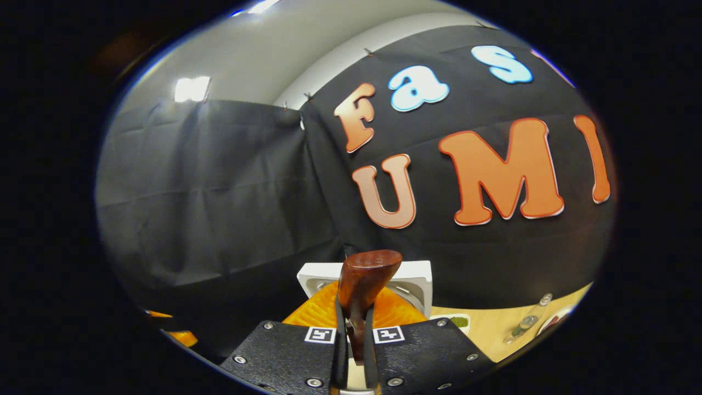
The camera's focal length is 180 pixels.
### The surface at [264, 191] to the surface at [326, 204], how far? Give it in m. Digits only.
0.350

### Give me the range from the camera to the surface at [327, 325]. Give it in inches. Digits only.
2.9

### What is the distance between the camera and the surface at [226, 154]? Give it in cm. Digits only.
62.5

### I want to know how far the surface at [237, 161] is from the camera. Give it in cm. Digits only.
66.0

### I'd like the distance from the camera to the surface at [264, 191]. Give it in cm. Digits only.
72.7

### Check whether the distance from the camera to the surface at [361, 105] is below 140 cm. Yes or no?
Yes.

